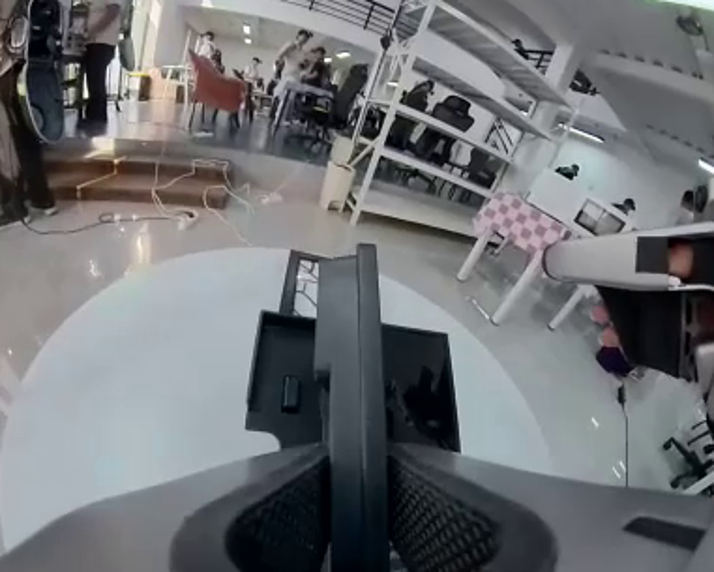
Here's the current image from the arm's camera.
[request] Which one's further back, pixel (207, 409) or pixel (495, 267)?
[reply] pixel (495, 267)
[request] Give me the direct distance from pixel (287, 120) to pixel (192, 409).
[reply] 4.56 m
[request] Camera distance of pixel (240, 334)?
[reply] 0.25 m
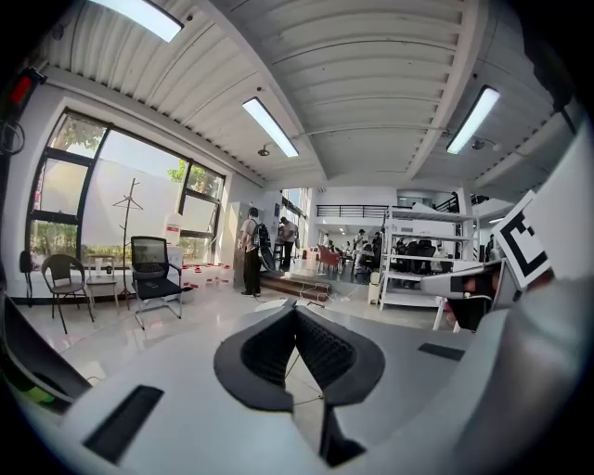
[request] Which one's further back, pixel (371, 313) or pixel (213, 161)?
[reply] pixel (213, 161)
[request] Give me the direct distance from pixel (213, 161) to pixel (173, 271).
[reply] 2.22 m
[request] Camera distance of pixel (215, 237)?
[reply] 2.97 m
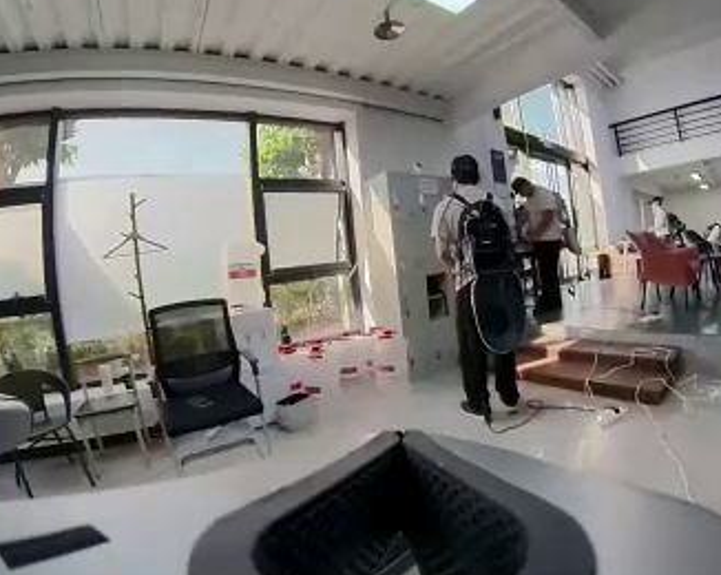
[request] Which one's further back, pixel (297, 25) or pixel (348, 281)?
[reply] pixel (348, 281)
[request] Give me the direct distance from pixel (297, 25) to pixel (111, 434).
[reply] 3.17 m
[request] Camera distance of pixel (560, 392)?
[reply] 2.01 m
